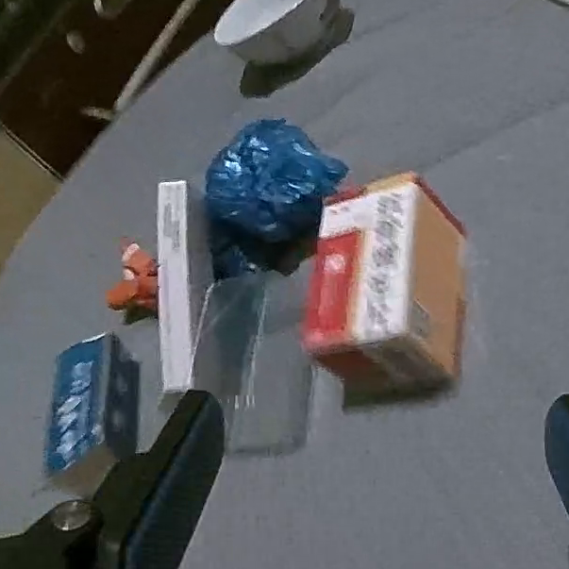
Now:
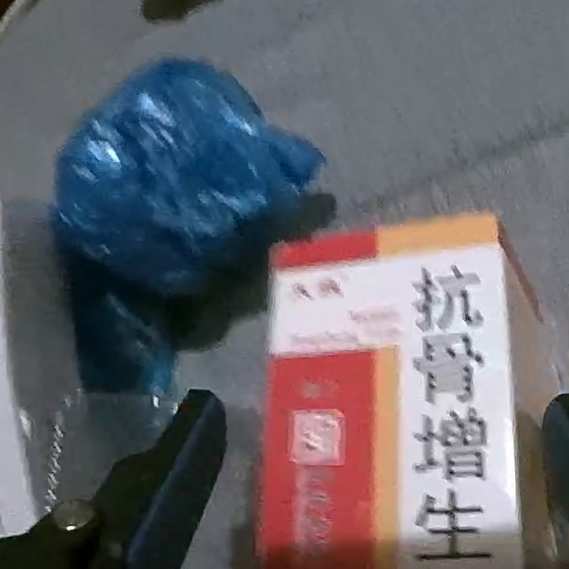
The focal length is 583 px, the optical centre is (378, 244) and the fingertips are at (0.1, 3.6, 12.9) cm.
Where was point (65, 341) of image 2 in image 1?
[211, 261]
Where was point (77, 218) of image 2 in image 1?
[218, 197]
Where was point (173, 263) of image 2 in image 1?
[270, 220]
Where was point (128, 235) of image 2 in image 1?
[246, 205]
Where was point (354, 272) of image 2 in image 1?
[355, 201]
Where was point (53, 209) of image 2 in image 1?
[204, 195]
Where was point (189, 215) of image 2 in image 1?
[277, 195]
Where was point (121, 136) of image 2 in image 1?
[241, 157]
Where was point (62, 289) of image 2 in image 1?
[208, 239]
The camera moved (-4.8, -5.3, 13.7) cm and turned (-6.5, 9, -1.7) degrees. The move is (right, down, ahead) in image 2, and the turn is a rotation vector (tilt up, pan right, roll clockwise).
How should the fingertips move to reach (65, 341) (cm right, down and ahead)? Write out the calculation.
Match in image 1: (211, 261)
Lens distortion: noticeable, but triangulation still works here
Corrected for the turn = (211, 261) rotated by (6.5, -9, 1.7) degrees = (106, 187)
Parallax in y = 187 − 341 = -154 px
Pixels from centre = 187 − 244 = -57 px
Depth = (focal length × move down − pixels from centre × move ahead) ÷ parallax = (583 × (-5.3) − (-57) × 13.7) ÷ (-154) = (-3089.9 − (-780.9)) ÷ (-154) = -2309 ÷ (-154) = 15.0 cm
Right of the camera ≈ -9.1 cm
Down from the camera ≈ 2.8 cm
Offset = (right, down, depth) − fingertips = (-9.1, 2.8, 15.0) − (0.1, 3.6, 12.9) = (-9.2, -0.8, 2.1) cm
Between the fingers? no
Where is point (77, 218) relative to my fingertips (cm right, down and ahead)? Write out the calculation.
Match in image 1: (218, 197)
Lens distortion: noticeable, but triangulation still works here
Corrected for the turn = (218, 197) rotated by (6.5, -9, 1.7) degrees = (113, 118)
Parallax in y = 118 − 218 = -100 px
Pixels from centre = 118 − 244 = -126 px
Depth = (focal length × move down − pixels from centre × move ahead) ÷ parallax = (583 × (-5.3) − (-126) × 13.7) ÷ (-100) = (-3089.9 − (-1726.2)) ÷ (-100) = -1363.7 ÷ (-100) = 13.6 cm
Right of the camera ≈ -7.8 cm
Down from the camera ≈ -0.7 cm
Offset = (right, down, depth) − fingertips = (-7.8, -0.7, 13.6) − (0.1, 3.6, 12.9) = (-7.9, -4.3, 0.7) cm
Between the fingers? no
